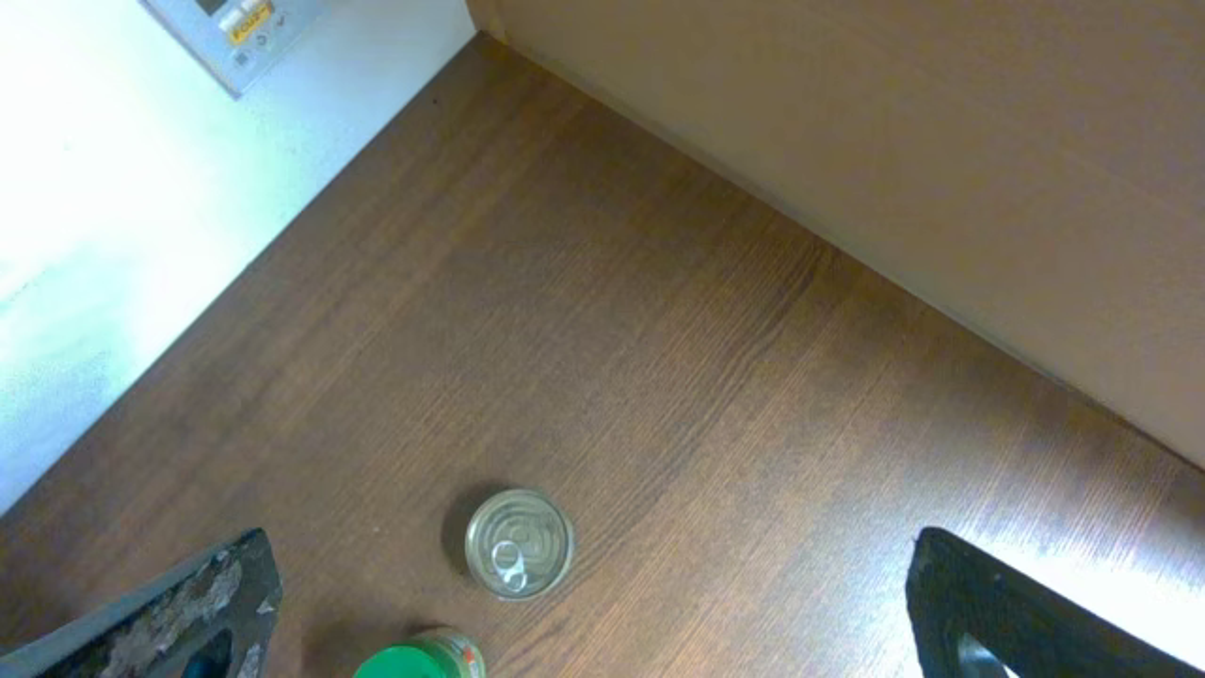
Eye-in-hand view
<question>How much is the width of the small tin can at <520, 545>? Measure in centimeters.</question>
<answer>Approximately 7.4 cm.</answer>
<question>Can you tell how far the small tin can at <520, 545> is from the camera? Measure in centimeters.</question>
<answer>Approximately 43.5 cm.</answer>
